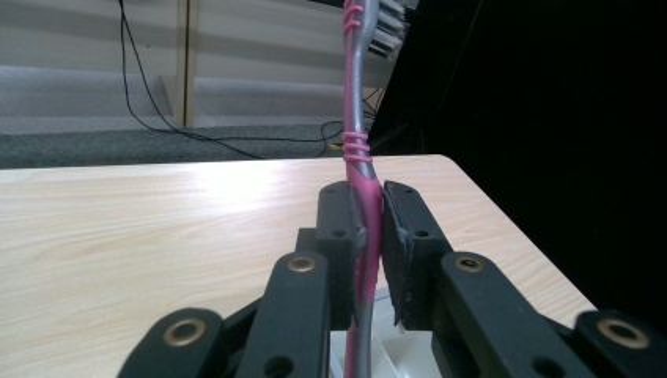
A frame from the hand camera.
Estimate the camera's range to the pink handle at x=362, y=196. A rough figure will do. -> About 0.1 m
Determine whether the point at x=46, y=73 or the point at x=337, y=82 is closer to the camera. -> The point at x=46, y=73
From where this photo was taken, how far away is the point at x=175, y=134? A rough figure will do. -> About 1.5 m
Estimate how far from the lens the point at x=150, y=55 is. A rough figure will do. -> About 1.2 m
